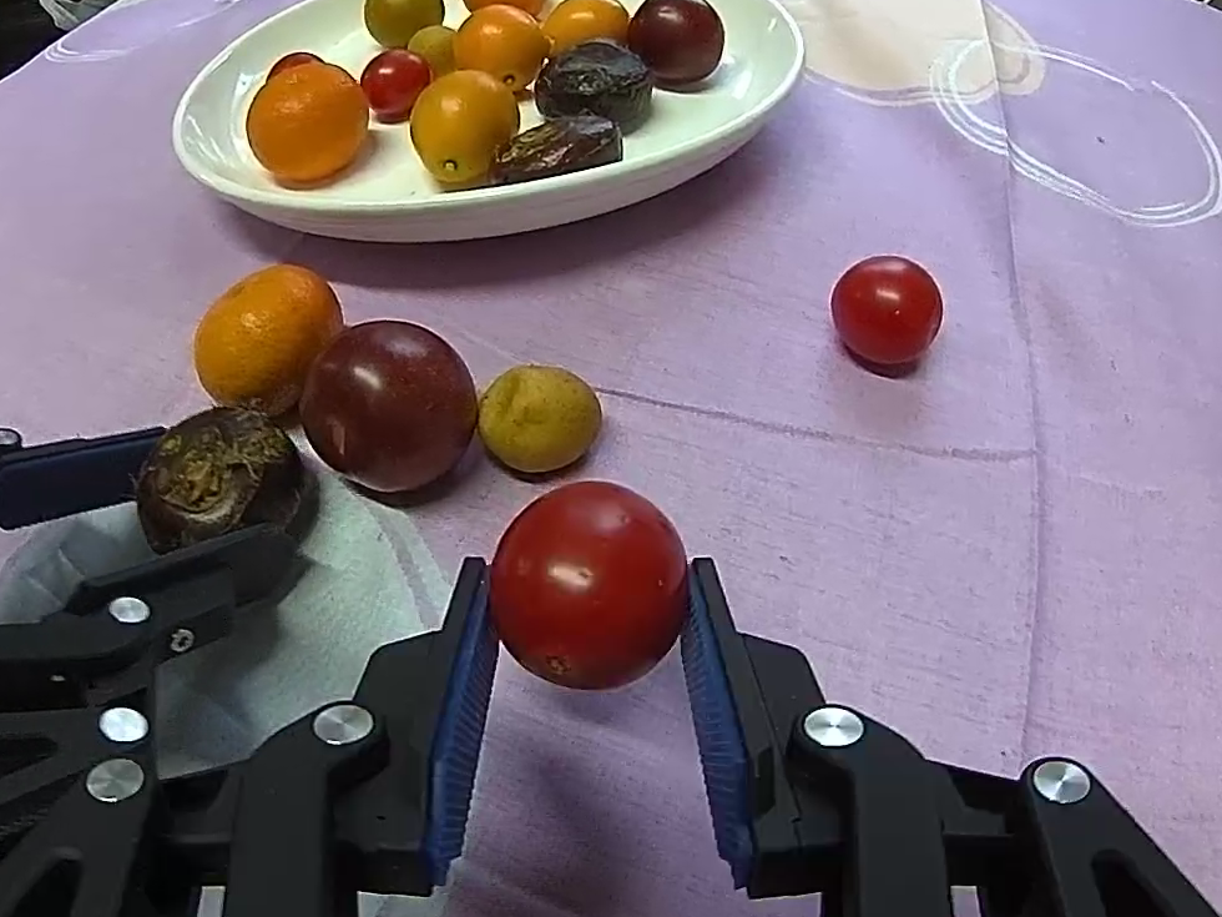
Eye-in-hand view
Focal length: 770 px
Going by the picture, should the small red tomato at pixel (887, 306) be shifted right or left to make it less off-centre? Left.
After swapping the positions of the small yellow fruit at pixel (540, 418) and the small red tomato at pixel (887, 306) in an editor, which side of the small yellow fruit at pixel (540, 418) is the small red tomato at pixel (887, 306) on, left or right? Left.
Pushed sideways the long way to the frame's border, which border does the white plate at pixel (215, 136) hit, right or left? Right.
